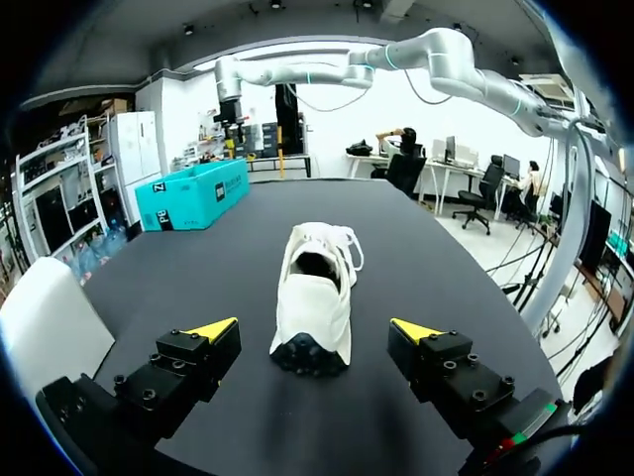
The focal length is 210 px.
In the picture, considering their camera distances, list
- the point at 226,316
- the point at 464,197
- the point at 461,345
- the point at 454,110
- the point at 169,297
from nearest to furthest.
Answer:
the point at 461,345 → the point at 226,316 → the point at 169,297 → the point at 464,197 → the point at 454,110

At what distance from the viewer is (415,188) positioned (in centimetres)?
325.4

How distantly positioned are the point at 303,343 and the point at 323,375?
67 millimetres

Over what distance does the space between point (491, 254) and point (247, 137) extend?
353.3 centimetres

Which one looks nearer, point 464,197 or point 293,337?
point 293,337

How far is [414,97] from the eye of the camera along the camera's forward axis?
246.8 cm

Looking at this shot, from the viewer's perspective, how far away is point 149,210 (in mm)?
515

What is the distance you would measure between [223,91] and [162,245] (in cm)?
57.0

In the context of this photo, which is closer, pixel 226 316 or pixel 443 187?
pixel 226 316

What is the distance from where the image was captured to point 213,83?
2501 mm

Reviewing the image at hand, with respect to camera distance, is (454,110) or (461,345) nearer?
(461,345)

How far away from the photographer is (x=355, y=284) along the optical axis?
33.8 cm

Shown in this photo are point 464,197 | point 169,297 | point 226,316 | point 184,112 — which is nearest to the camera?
point 226,316

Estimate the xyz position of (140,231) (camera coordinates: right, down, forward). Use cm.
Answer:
(-229.3, -15.4, 203.4)

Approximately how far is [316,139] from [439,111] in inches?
85.75

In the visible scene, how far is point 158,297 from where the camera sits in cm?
29.4

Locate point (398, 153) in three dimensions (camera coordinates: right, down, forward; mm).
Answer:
(923, -991, 2025)

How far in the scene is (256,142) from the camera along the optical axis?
2.73m

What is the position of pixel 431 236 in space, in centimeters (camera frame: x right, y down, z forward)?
(30.2, -1.8, 48.3)

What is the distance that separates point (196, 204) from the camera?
1.661 ft

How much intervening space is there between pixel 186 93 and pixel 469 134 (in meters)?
5.17

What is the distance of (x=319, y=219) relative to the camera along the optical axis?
0.58 m

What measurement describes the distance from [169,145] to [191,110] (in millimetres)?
801
